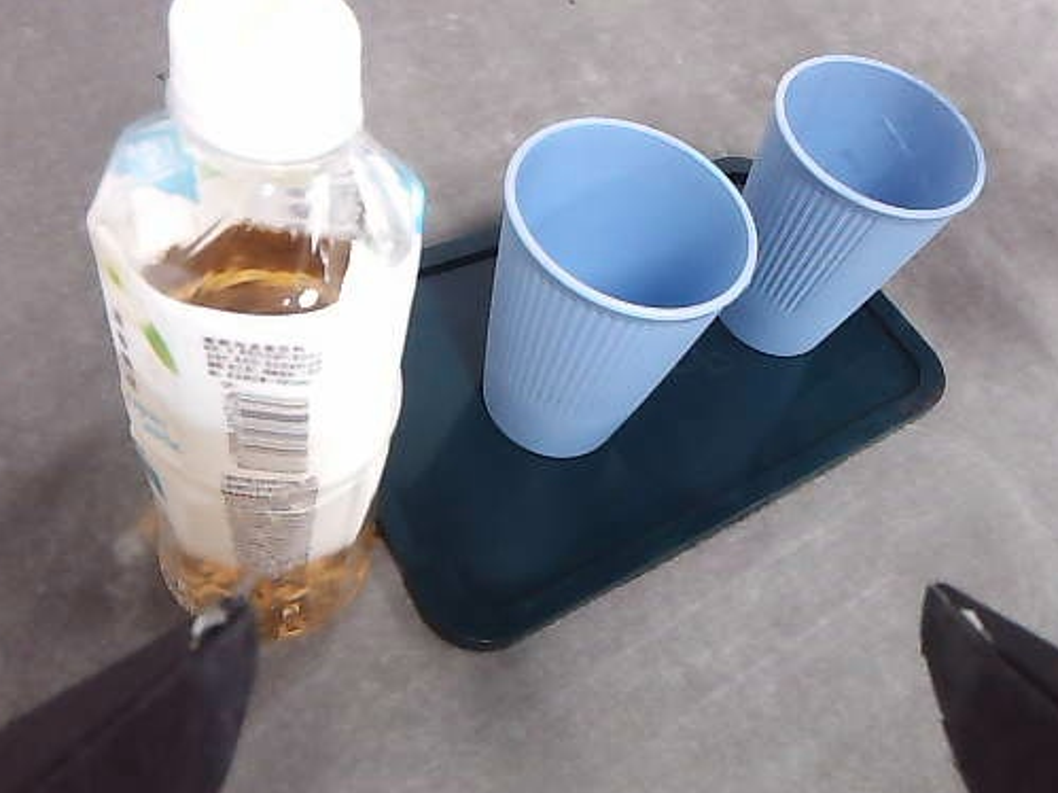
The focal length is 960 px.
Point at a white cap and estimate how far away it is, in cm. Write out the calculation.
Location: (263, 79)
Endpoints: (170, 63), (359, 63)
Span in the image = 359 - 170 = 189 px
True span ≈ 3.0 cm
Depth = focal length × true span / span in the image = 960 × 3.0 / 189 = 15.2 cm
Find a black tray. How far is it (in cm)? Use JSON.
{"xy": [503, 535], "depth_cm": 34.7}
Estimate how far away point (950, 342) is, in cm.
46.9
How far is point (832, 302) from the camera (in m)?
0.39
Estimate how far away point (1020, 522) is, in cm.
42.0
